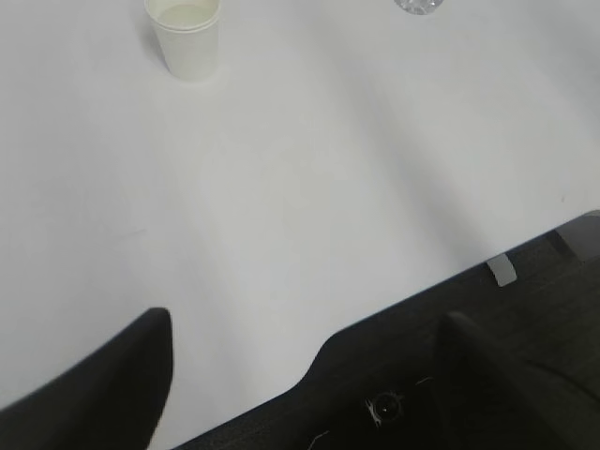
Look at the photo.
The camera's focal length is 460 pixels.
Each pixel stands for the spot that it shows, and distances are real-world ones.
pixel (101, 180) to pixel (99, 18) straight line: 198 mm.
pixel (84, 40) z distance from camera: 484 mm.
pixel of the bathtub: No bathtub visible.
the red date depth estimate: No red date in this image.
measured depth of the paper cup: 406 mm.
